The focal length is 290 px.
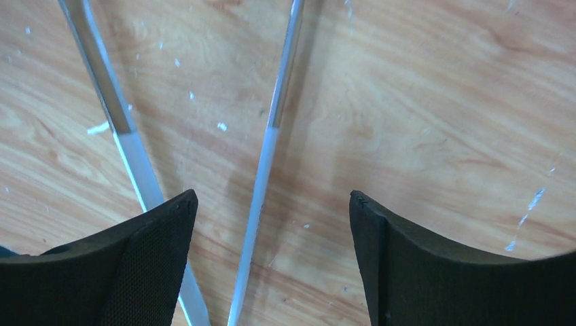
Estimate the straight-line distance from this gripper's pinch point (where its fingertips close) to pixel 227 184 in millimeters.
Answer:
44

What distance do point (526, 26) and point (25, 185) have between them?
31.8cm

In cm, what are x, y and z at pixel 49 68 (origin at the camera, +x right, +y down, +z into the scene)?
(-14.6, -5.7, 17.9)

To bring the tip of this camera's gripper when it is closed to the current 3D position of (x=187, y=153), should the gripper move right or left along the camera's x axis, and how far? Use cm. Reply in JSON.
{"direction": "left", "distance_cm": 5.4}

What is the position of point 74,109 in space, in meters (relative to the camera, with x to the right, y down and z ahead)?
(-0.132, -0.033, 0.181)

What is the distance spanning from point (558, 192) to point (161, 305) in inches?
8.59

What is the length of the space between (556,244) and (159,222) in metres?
0.220

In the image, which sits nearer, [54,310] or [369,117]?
[54,310]

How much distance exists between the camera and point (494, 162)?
0.558 feet

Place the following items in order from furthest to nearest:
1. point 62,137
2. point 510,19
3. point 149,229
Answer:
point 62,137
point 510,19
point 149,229

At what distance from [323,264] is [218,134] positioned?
0.104m

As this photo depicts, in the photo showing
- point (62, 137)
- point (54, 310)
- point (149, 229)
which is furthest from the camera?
point (62, 137)

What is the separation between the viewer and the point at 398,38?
6.52 inches

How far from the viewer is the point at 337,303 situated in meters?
0.185

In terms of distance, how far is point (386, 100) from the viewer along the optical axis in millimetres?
170

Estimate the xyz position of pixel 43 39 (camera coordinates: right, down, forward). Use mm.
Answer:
(-148, -75, 177)

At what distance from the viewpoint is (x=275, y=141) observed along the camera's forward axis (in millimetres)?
176

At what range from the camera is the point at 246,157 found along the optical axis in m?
0.178

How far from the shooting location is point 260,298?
18.8 centimetres

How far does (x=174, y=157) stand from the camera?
18.1cm

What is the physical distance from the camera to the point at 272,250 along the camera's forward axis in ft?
0.603

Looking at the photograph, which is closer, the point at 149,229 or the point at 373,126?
the point at 149,229

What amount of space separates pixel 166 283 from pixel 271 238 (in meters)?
0.081

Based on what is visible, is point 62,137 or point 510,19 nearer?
point 510,19

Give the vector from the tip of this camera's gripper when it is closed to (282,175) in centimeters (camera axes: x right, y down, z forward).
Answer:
(0.4, -1.1, 2.9)

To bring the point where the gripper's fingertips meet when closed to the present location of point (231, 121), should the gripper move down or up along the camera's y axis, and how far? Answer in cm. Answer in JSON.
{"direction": "up", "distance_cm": 4.3}

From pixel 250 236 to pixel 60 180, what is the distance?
128 mm
